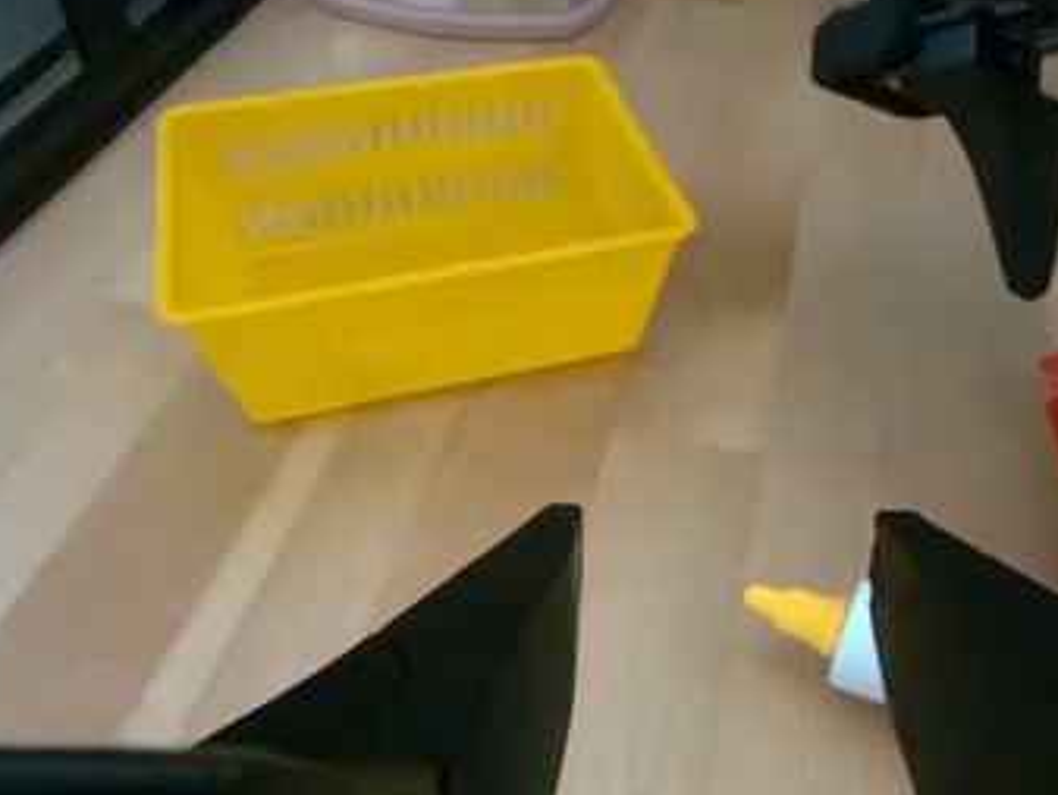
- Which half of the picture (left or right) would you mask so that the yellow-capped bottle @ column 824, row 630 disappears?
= right
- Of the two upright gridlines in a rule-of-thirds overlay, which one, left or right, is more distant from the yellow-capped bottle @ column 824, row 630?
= left
